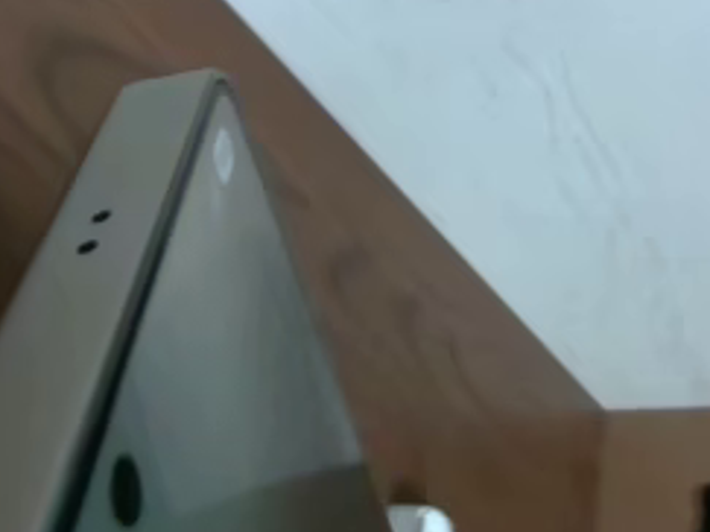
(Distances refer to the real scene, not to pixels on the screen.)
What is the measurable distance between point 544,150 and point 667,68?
0.388 ft

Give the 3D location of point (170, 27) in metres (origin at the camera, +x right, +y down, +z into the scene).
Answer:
(-0.095, -0.125, 0.500)

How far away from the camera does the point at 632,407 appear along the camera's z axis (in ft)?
3.539

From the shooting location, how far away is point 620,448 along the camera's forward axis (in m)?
1.058

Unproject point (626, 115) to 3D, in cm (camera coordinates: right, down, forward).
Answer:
(17.0, -9.4, 57.6)

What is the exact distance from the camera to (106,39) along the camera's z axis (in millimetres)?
461

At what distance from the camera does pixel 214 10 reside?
532mm

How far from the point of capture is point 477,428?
2.605ft

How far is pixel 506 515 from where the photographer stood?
831 mm

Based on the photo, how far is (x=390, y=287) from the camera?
687 mm

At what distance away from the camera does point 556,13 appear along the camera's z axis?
1.644ft

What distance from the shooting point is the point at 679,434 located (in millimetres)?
1035

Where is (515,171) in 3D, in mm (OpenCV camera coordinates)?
(113, -67, 656)

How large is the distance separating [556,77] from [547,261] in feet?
0.839

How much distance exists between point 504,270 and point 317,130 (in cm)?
26.1

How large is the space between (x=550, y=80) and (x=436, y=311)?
24.5cm

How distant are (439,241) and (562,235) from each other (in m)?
0.098

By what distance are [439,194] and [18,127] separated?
0.356m
